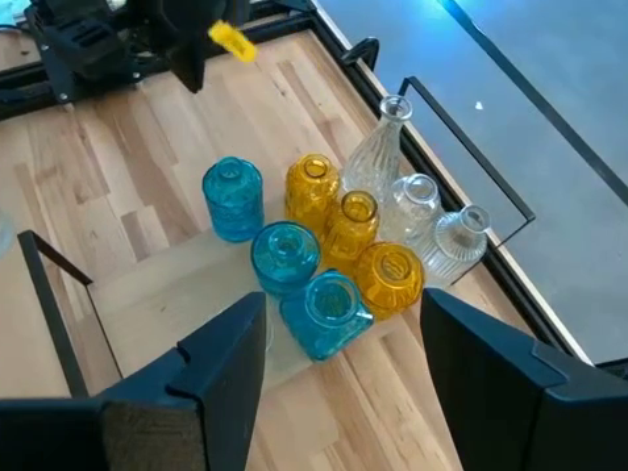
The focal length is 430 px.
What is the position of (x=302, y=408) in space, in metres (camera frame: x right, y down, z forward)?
(-0.014, 0.195, 0.481)

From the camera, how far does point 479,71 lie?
196.5cm

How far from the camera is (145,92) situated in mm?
652

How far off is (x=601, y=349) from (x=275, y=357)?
1.426 metres

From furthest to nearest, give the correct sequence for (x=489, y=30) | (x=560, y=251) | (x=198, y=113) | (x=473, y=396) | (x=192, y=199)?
1. (x=489, y=30)
2. (x=560, y=251)
3. (x=198, y=113)
4. (x=192, y=199)
5. (x=473, y=396)

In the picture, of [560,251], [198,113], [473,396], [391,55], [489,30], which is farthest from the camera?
[489,30]

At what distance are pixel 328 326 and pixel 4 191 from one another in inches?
19.27

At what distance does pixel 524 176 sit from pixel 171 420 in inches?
74.78

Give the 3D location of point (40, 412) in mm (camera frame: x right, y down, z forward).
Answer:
(-23, 15, 34)

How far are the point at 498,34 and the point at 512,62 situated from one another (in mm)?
191

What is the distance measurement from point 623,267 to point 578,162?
18.44 inches

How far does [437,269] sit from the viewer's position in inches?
18.08

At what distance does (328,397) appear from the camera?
48.9cm

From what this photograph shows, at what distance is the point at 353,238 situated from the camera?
43.1 centimetres

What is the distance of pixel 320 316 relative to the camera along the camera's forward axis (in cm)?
35.5

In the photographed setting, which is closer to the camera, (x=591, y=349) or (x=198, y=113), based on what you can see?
(x=198, y=113)

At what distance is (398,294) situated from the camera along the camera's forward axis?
406 mm

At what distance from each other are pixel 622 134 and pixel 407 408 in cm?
196.2

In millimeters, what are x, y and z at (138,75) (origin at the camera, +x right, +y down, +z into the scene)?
(-267, -244, 642)

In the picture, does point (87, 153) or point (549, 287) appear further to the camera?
point (549, 287)

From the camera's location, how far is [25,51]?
2.156ft

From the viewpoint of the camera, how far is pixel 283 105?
0.668 meters

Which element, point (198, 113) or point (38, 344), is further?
point (198, 113)
